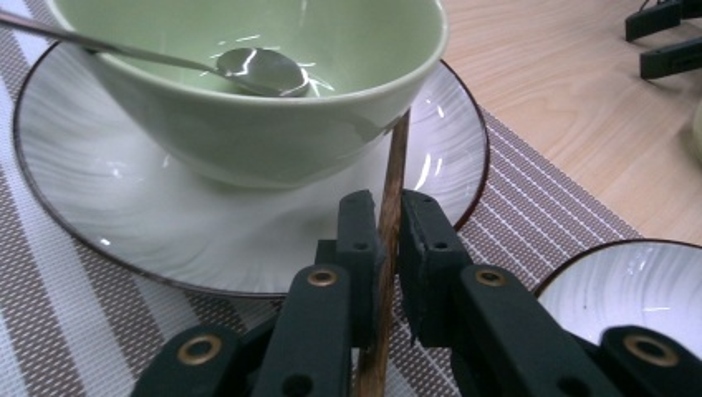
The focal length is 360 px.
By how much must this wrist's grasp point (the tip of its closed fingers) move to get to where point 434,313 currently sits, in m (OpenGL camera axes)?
(0.008, -0.017, 0.037)

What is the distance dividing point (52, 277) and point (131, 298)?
0.03 metres

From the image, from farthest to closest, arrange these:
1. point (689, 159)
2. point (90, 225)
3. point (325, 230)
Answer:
point (689, 159) > point (325, 230) > point (90, 225)

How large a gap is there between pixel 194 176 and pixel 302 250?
0.190 feet

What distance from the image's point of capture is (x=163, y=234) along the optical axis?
0.14 m

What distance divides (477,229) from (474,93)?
11.1cm

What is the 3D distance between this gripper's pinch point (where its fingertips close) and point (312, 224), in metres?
0.05

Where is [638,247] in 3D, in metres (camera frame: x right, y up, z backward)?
(0.101, -0.017, -0.126)

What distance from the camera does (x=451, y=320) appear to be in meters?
0.08

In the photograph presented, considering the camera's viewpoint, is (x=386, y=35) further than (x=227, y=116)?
Yes

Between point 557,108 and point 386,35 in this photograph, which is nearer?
point 386,35

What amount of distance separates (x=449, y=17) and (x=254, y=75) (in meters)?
0.21

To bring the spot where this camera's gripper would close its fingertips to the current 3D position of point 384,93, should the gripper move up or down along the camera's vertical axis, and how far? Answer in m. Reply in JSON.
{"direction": "up", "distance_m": 0.035}

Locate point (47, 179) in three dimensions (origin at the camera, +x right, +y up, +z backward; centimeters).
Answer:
(-9.4, 0.6, -11.0)

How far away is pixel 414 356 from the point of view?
5.03 inches

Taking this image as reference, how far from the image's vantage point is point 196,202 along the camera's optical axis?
0.484 feet

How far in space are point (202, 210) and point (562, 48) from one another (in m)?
0.32

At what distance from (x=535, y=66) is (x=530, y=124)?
0.08 metres

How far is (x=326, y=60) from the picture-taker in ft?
0.59

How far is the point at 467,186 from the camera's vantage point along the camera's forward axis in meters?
0.14

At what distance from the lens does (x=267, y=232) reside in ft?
0.48

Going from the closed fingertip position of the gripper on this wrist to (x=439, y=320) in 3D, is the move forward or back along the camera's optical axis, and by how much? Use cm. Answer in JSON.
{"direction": "back", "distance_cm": 3.7}

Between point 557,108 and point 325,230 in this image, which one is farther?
point 557,108

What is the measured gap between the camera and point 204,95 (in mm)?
80

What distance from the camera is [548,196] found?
19.2cm

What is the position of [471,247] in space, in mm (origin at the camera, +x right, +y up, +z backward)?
(54, -22, -161)

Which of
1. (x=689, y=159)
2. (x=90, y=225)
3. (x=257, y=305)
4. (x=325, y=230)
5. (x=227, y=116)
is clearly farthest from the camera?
(x=689, y=159)
